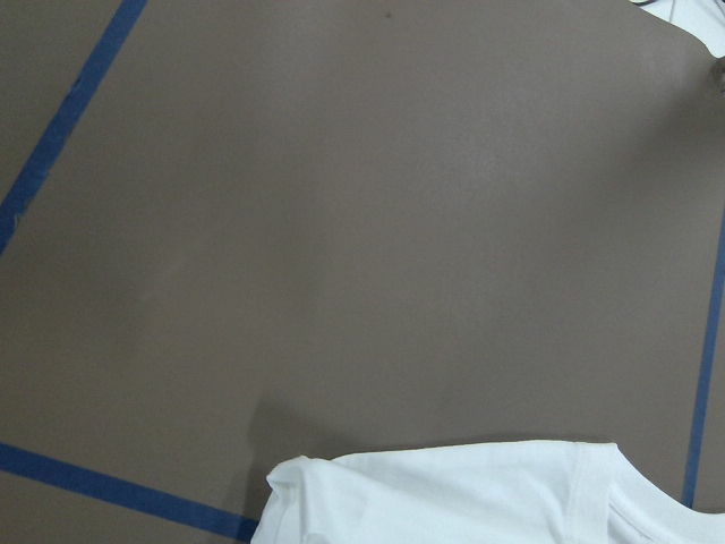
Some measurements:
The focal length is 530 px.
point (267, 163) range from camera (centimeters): 27
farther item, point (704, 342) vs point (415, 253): point (704, 342)
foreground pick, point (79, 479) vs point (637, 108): point (79, 479)
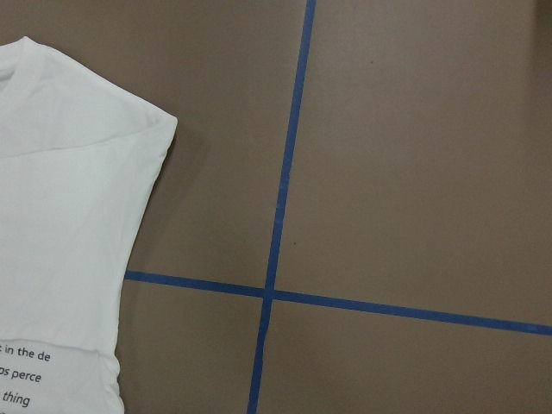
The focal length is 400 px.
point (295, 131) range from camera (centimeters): 44
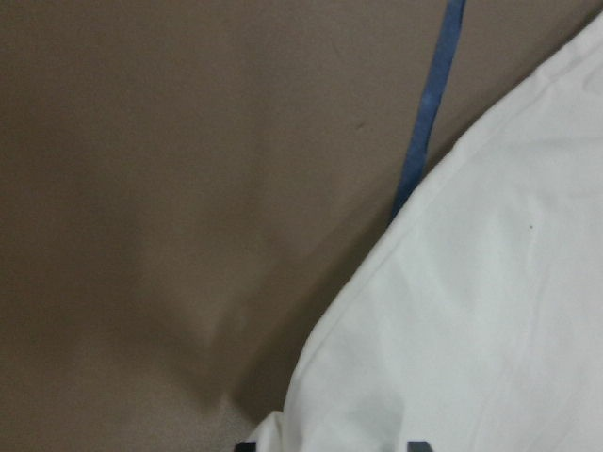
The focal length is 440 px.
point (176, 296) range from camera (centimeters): 16
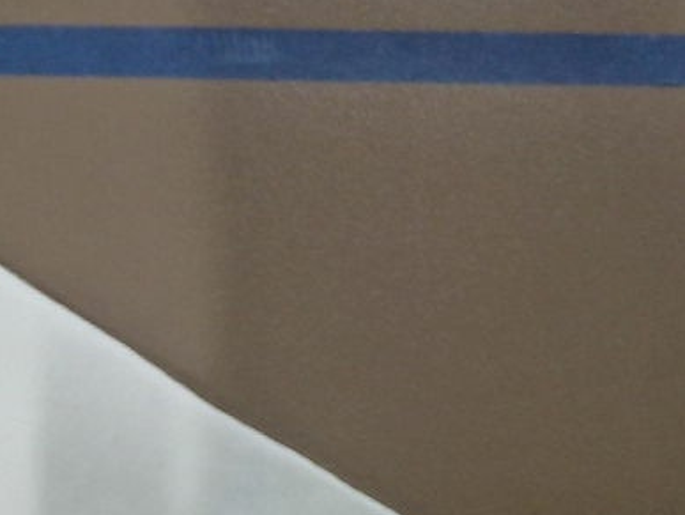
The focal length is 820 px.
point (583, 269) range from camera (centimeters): 15
